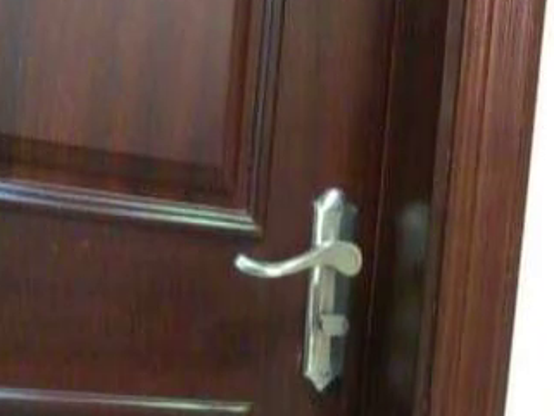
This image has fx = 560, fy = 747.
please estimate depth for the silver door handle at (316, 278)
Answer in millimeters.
558 mm
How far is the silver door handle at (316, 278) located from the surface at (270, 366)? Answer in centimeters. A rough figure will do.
8 cm
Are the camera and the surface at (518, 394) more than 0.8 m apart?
no
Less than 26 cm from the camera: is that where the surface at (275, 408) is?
no
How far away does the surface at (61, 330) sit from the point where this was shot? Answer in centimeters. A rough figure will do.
50 cm
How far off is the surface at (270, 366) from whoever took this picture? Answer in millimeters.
550 mm
